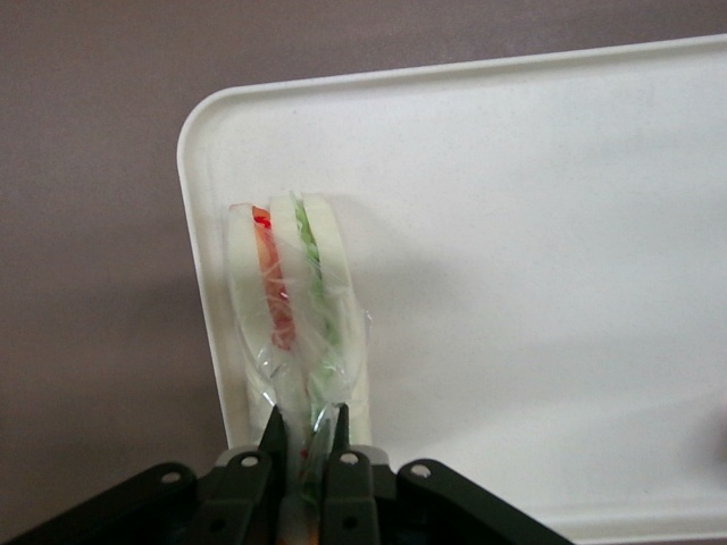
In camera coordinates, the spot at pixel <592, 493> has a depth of 26.0 cm.
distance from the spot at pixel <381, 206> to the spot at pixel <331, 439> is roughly 13.0 cm
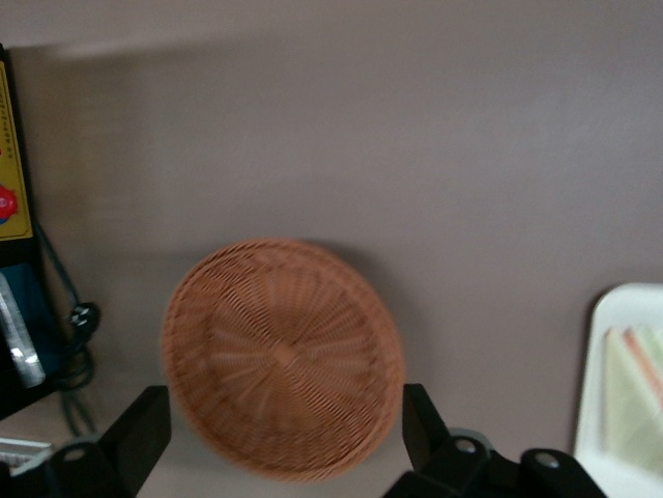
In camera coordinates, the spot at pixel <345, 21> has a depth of 43.7 cm.
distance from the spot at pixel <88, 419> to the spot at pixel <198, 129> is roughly 47.0 cm
